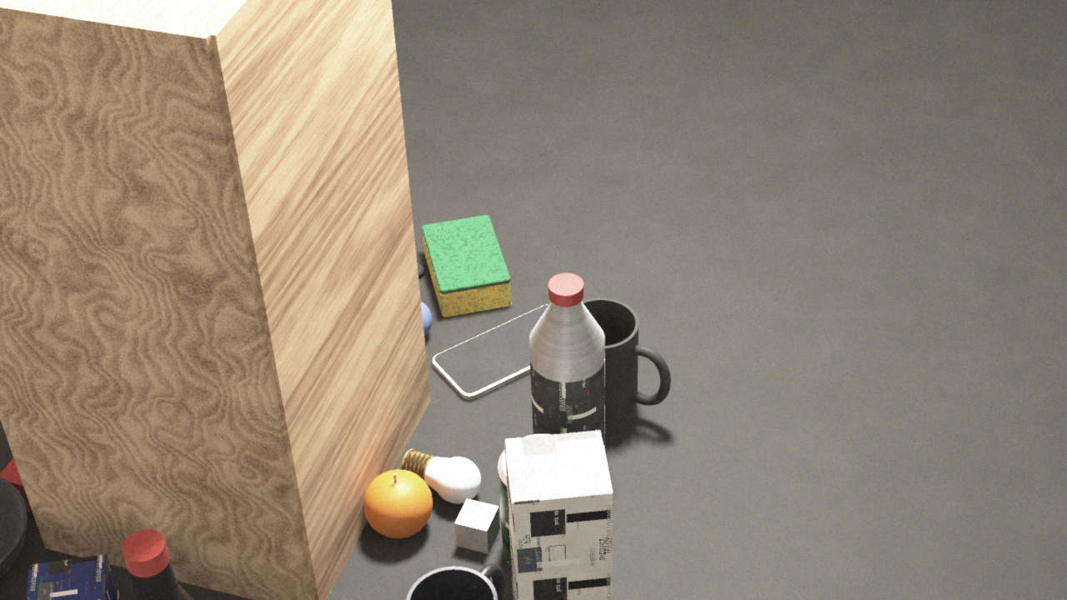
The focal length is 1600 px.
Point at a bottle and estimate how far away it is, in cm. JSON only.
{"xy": [567, 363], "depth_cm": 137.9}
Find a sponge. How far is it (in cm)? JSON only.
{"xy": [467, 266], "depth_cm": 165.4}
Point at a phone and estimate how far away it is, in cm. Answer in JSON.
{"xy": [489, 357], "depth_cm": 159.1}
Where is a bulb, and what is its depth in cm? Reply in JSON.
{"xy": [445, 475], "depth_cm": 143.1}
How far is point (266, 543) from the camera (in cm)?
131.9
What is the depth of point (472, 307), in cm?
164.9
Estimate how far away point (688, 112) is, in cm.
192.3
